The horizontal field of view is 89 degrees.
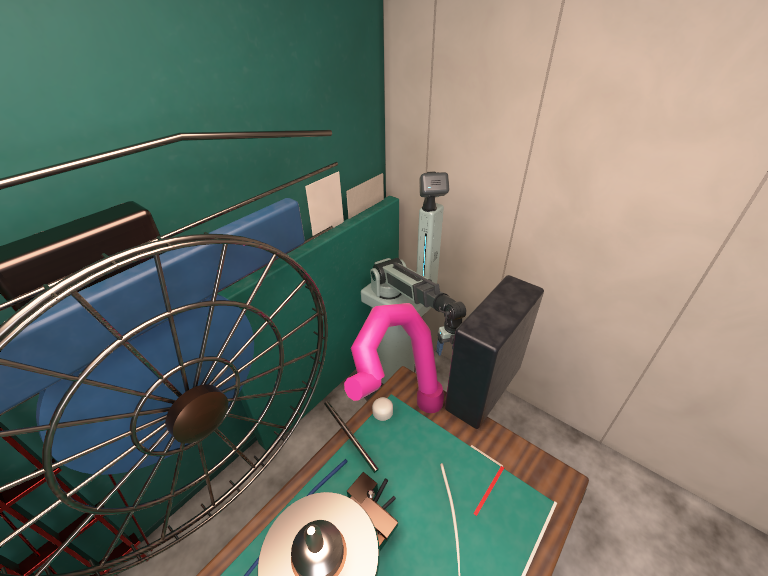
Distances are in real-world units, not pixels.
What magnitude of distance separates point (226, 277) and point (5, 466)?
109.7cm

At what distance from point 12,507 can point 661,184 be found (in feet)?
8.426

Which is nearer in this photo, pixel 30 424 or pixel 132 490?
pixel 30 424

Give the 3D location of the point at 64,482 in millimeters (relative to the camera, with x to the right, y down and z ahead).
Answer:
(-1150, 700, 1398)

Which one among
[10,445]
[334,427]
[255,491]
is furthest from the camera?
[334,427]

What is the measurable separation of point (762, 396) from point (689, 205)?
907mm

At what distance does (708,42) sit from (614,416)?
1798 millimetres

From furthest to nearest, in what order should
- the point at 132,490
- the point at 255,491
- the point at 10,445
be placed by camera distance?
1. the point at 255,491
2. the point at 132,490
3. the point at 10,445

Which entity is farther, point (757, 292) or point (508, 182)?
point (508, 182)

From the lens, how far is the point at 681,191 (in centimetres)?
147.0

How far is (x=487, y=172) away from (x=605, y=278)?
2.476ft

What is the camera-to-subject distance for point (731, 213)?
140.7 centimetres

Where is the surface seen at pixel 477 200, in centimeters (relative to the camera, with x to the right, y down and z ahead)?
(49.4, -46.3, 205.3)

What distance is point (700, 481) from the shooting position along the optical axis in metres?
2.040

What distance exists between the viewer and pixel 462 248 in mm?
2278

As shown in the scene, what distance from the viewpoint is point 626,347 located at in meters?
1.929

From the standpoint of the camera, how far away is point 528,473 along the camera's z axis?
1497 mm

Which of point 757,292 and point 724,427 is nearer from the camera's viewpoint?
point 757,292

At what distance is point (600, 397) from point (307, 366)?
5.454ft

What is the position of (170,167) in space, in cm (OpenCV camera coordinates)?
(-76.2, -43.0, 138.5)

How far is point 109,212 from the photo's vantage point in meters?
1.131

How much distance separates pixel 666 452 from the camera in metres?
2.084

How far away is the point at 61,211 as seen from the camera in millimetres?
1187
